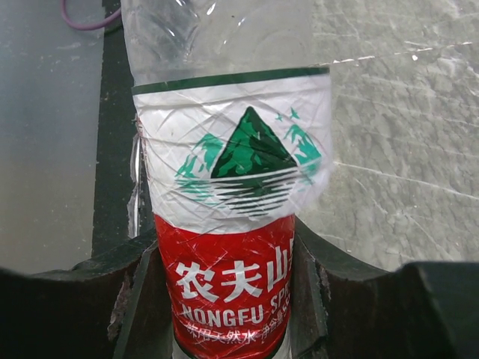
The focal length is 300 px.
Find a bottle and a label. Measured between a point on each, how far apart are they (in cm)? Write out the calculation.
Bottle: pixel (233, 108), depth ≈ 6.8 cm
Label: pixel (228, 280), depth ≈ 8.1 cm
Difference in the image plane ≈ 4.4 cm
Depth difference = 8.1 - 6.8 = 1.3 cm
Distance = √(difference in the image plane² + depth difference²) = √(4.4² + 1.3²) = 4.6 cm
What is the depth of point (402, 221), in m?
0.282
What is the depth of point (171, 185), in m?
0.076
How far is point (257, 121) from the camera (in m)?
0.069
